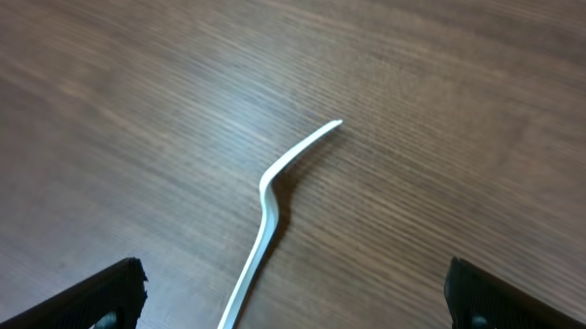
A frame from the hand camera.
Measured from the camera, the surface at x=547, y=10 is 154 mm away.
Measured from the camera, the surface at x=412, y=316 is 144 mm away.
Measured from the camera, the surface at x=529, y=139 is 147 mm away.
Measured from the camera, the surface at x=536, y=292 is 138 mm away.
Measured from the camera, the surface at x=585, y=230 is 139 mm away.
Measured from the camera, the surface at x=348, y=225 is 154 mm away.
